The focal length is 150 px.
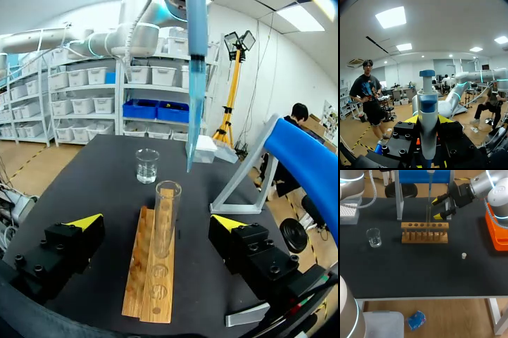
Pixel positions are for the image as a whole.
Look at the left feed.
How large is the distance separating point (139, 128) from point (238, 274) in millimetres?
2058

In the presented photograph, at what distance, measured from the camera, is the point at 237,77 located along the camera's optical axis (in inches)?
54.99

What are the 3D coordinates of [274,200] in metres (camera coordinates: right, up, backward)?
(1.396, -0.426, -1.553)

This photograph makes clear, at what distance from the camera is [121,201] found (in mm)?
359

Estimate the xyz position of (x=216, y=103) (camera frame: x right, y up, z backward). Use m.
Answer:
(0.760, 1.019, -2.086)

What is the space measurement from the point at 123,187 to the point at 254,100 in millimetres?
2594

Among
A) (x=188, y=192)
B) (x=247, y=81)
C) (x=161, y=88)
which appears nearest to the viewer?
(x=188, y=192)

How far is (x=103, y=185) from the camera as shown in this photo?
39.5 cm

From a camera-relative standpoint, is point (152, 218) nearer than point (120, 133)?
Yes

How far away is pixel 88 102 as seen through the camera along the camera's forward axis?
1.66m

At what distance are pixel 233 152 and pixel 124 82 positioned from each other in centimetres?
159.2

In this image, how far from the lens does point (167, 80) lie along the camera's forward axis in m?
1.52

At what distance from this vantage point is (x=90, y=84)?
152.6 centimetres

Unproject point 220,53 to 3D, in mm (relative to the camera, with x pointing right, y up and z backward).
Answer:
(656, 1390, -1321)

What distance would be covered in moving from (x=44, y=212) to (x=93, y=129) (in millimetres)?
1853

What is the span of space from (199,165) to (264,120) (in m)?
2.51

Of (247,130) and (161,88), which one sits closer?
(161,88)

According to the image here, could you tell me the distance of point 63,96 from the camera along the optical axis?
1903 mm

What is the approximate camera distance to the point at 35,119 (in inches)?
65.30

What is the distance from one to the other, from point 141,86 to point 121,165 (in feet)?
4.73

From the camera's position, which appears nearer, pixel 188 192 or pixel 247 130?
pixel 188 192

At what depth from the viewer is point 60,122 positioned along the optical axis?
1.96 metres

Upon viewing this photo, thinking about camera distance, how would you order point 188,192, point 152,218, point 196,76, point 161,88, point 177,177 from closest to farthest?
point 196,76 < point 152,218 < point 188,192 < point 177,177 < point 161,88
